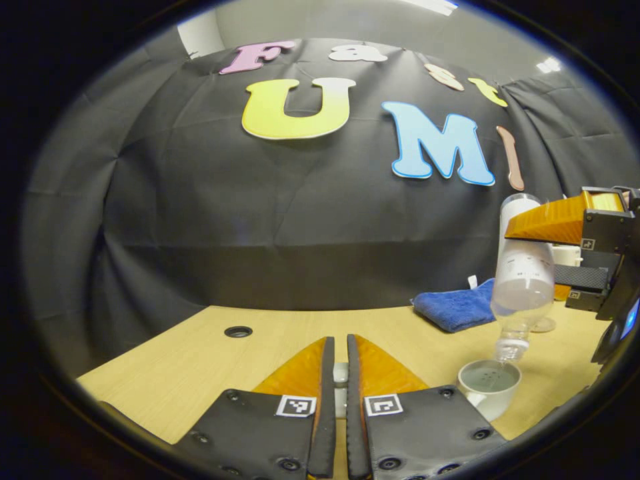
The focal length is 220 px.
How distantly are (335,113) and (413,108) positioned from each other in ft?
0.928

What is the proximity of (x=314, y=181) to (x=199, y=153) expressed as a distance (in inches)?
14.24

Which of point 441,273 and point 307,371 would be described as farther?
point 441,273

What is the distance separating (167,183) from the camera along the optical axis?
0.497 m

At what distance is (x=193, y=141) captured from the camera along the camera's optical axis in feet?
1.649

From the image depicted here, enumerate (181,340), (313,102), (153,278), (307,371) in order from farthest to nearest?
(313,102)
(153,278)
(181,340)
(307,371)

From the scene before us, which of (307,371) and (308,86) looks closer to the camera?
(307,371)

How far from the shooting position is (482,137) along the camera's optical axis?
53.4 cm

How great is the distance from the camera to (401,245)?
0.528 m

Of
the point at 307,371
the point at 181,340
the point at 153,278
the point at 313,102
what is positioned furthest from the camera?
the point at 313,102

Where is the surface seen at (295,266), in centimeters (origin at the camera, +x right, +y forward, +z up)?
(-6.1, 52.4, -7.4)

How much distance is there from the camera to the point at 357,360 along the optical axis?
0.096 meters

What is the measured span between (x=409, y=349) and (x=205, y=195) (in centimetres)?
61.6

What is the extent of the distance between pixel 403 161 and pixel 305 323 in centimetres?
54.2

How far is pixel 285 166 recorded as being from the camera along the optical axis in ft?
1.711

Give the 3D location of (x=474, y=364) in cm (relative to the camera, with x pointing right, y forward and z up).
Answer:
(14.4, 12.8, -13.4)

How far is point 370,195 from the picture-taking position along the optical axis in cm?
52.9

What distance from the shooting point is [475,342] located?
0.861 feet

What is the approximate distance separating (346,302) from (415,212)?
13.06 inches

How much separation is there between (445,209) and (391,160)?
0.733 feet

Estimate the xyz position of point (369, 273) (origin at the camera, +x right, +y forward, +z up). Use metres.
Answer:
(0.125, 0.528, -0.096)

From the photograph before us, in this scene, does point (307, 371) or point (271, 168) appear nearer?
point (307, 371)

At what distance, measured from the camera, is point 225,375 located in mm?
214
